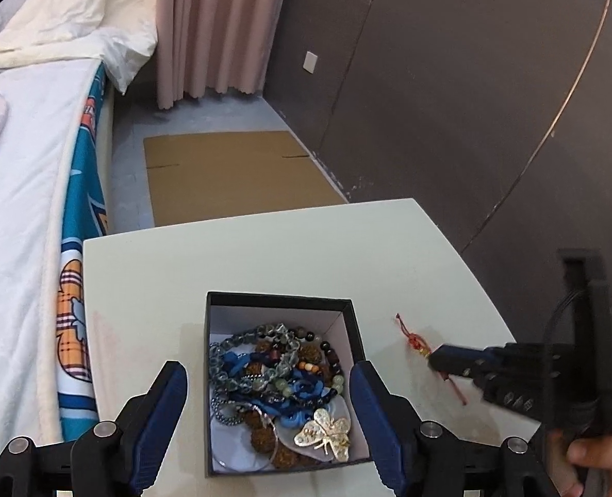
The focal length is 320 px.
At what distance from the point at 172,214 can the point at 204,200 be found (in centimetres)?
12.5

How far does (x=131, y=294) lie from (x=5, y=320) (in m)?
0.124

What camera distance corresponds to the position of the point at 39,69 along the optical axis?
21.94 inches

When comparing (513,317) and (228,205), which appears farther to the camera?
(228,205)

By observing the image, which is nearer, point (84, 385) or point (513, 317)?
point (84, 385)

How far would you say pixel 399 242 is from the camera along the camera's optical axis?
38.7cm

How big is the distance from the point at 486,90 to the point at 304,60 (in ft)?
3.026

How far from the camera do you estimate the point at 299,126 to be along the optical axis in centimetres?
143.0

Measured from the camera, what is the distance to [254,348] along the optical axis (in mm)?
228

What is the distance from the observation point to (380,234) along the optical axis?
385mm

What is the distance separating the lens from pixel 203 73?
52.83 inches

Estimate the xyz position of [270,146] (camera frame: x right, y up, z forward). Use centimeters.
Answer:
(-14.4, 44.7, 133.5)

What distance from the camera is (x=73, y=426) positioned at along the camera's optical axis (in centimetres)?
15.3

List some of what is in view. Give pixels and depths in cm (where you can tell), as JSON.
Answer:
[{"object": "black open box", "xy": [353, 334], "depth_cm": 21.6}, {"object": "white table", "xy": [254, 255], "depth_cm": 30.6}, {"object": "gold butterfly brooch", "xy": [325, 432], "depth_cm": 18.0}, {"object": "dark wall", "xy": [470, 79], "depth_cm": 65.6}, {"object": "bracelet", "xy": [410, 337]}]

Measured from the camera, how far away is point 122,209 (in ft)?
2.877

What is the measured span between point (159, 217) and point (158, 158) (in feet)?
1.121

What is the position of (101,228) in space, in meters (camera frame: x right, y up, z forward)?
(-0.293, 0.037, 0.391)
